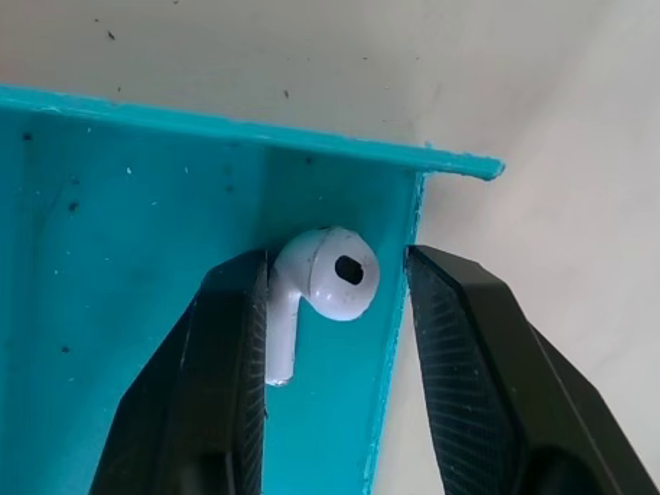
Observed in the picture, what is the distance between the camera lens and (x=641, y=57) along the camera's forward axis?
12.5 cm

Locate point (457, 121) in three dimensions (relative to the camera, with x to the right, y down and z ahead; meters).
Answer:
(0.026, -0.026, 0.118)

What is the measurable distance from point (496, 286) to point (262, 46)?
6.3 centimetres

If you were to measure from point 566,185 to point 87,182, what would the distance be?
0.101 metres

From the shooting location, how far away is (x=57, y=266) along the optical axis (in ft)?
0.355

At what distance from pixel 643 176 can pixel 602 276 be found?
0.97 inches

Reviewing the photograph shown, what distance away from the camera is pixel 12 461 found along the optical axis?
10.5cm

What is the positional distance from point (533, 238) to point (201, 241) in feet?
0.243

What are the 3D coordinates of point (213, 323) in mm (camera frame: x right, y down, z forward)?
(-15, 10, 72)

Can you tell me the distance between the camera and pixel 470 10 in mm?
113

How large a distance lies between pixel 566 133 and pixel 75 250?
0.346ft

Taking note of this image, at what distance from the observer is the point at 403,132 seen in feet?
0.381

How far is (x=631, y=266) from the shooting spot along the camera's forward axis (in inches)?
5.43

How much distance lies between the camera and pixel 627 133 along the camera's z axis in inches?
5.08

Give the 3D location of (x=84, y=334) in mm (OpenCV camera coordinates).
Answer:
(-46, 16, 105)

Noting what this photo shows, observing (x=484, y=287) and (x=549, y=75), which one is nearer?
(x=484, y=287)

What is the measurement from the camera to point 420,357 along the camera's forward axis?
9.4 centimetres

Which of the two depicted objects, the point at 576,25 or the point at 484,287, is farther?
the point at 576,25

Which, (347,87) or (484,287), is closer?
(484,287)

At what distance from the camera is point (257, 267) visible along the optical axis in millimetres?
86

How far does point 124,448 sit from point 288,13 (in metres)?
0.081
